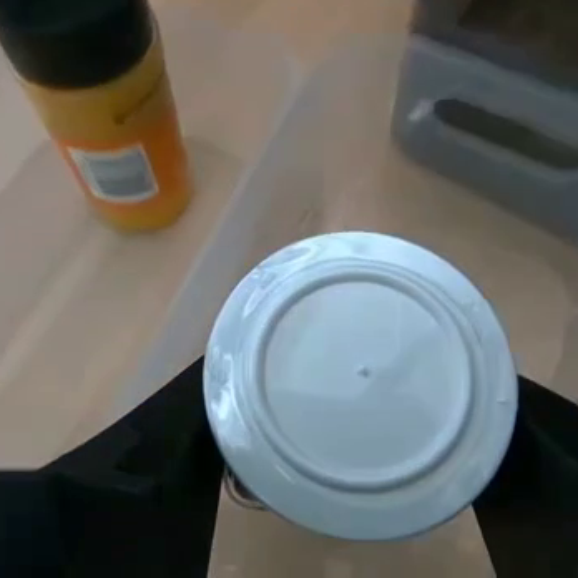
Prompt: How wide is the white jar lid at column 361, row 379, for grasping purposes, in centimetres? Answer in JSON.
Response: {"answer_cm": 4.4}

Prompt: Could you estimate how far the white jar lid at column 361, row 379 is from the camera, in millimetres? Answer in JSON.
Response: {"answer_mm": 77}

